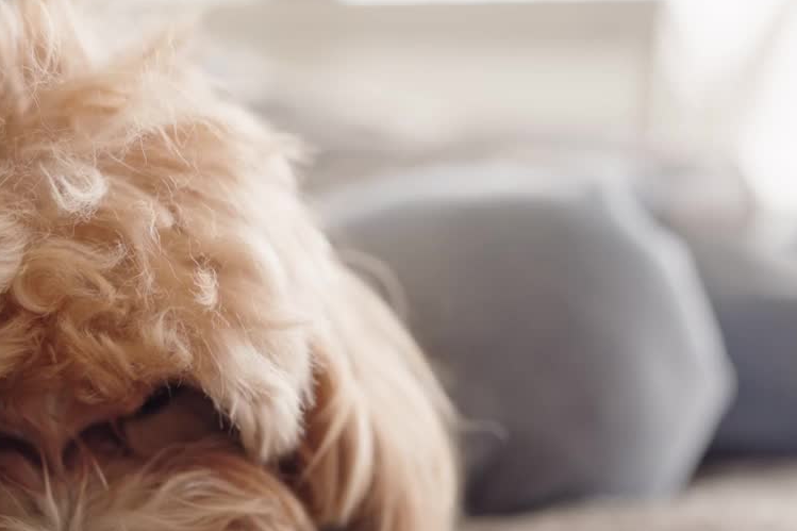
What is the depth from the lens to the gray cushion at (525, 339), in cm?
63.4
